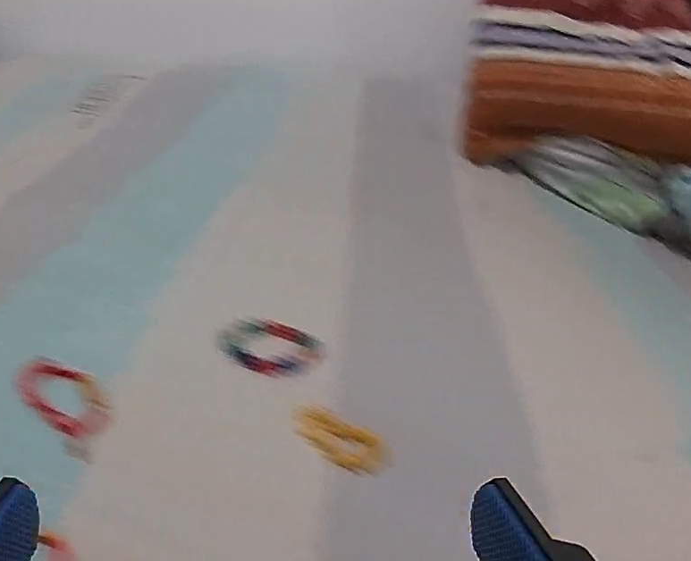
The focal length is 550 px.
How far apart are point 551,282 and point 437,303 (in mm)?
164

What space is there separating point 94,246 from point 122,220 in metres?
0.070

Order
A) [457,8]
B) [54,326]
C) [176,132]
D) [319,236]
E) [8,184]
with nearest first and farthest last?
[54,326], [319,236], [8,184], [176,132], [457,8]

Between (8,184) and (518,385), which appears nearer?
(518,385)

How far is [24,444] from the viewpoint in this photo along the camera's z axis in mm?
295

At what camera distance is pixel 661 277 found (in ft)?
2.157

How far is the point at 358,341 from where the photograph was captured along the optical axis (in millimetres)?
442

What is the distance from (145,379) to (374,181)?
488 millimetres

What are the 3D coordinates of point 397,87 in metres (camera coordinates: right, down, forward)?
(0.121, -0.417, 1.143)

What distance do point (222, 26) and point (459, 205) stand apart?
0.771 m

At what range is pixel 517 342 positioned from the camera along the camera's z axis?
18.62 inches

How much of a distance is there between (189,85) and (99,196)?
0.517 meters

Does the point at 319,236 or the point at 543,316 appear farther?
the point at 319,236

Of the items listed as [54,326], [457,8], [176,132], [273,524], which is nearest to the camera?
[273,524]

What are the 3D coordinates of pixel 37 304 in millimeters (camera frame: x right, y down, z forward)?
(-265, 16, 425)

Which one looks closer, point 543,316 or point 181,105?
point 543,316

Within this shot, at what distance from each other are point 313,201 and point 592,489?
473 mm

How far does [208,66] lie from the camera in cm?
116.6

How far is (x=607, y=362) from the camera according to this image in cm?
46.5

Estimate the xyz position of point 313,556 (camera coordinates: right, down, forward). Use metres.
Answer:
(-0.014, 0.148, 0.271)

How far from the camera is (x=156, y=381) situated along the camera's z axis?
1.204 ft

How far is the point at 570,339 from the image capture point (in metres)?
0.489

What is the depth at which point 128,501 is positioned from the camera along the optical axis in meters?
0.279
